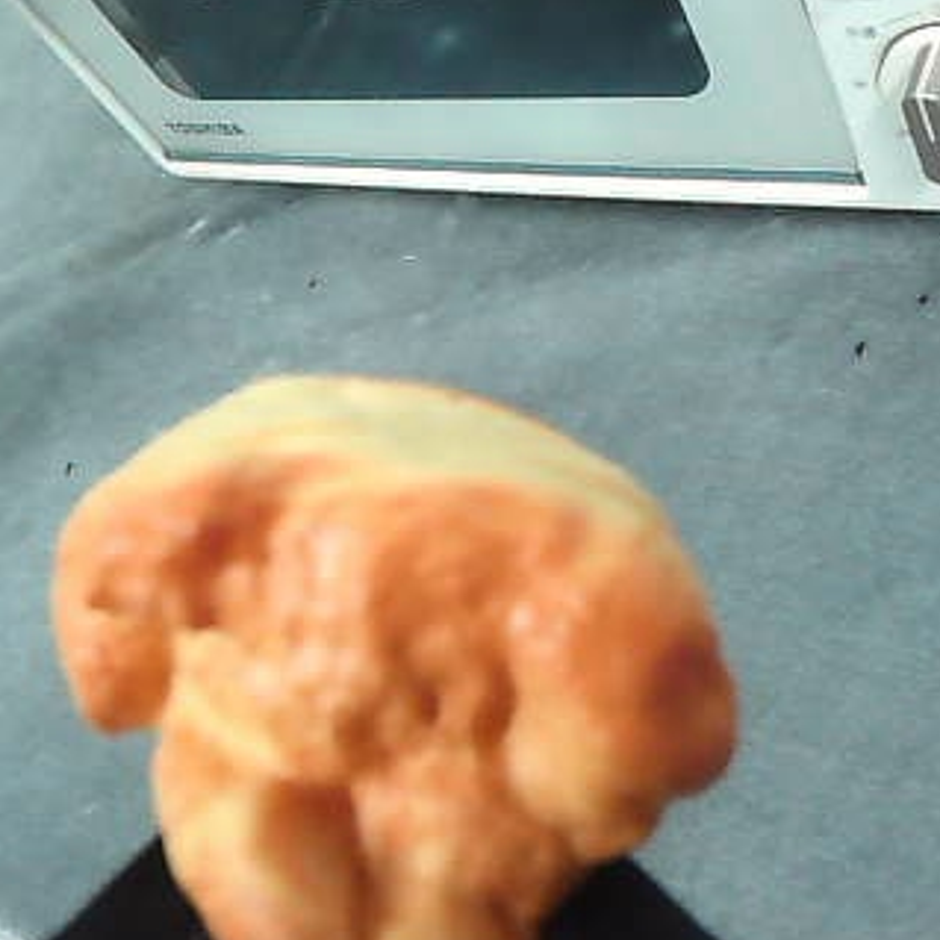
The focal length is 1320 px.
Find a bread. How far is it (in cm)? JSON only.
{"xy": [396, 696], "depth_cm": 8.1}
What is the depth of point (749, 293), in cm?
41.3
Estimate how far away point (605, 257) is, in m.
0.449
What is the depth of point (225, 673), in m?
0.083
